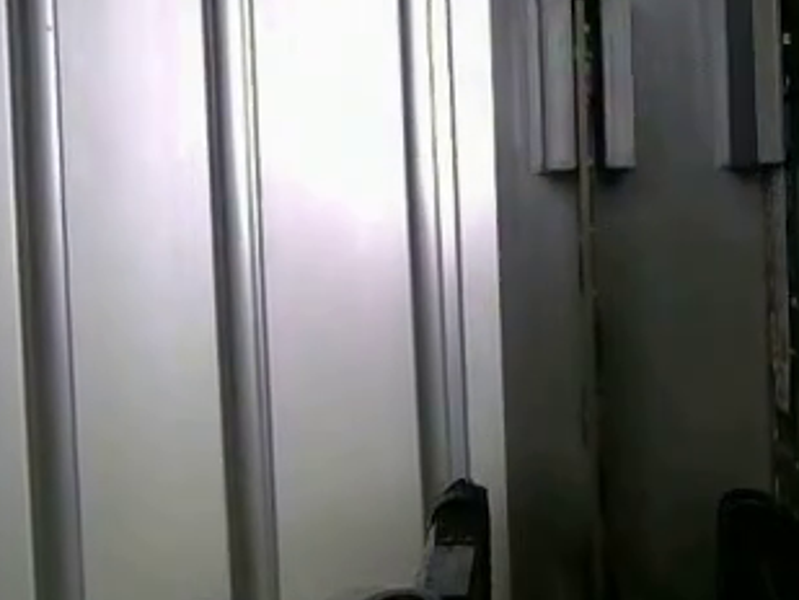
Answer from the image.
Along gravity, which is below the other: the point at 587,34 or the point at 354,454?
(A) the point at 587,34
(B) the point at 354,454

(B)

